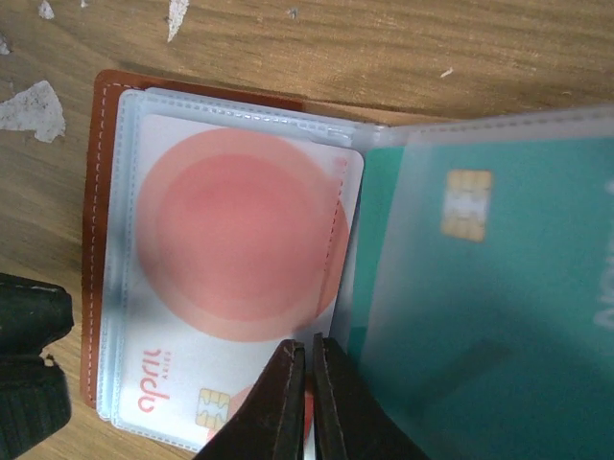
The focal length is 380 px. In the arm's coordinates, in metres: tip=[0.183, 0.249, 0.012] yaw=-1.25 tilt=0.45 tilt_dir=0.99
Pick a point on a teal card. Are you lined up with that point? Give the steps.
Teal card: at (484, 350)
Going straight down, the gripper lands at: (310, 360)
Gap right in the image ≈ 0.038 m
Gap up in the image ≈ 0.013 m
Image right, in the arm's axes = (cos(yaw), sin(yaw)) = (cos(-1.25), sin(-1.25)) = (0.315, -0.949)
Image up, in the arm's axes = (-sin(yaw), cos(yaw)) = (0.949, 0.315)
Move = gap right · image right + gap up · image up = 0.038 · (0.315, -0.949) + 0.013 · (0.949, 0.315) = (0.024, -0.032) m
Target = tip + move = (0.183, 0.249) + (0.024, -0.032) = (0.207, 0.217) m
Distance to move = √(0.024² + (-0.032)²) = 0.040 m
Lined up (within 0.02 m)? 0.040 ≥ 0.02, so no
